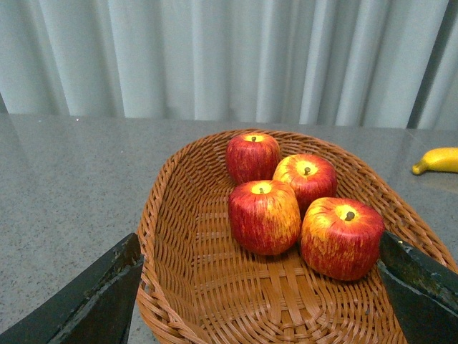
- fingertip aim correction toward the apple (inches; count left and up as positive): (-3, -3)
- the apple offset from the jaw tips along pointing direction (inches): 4
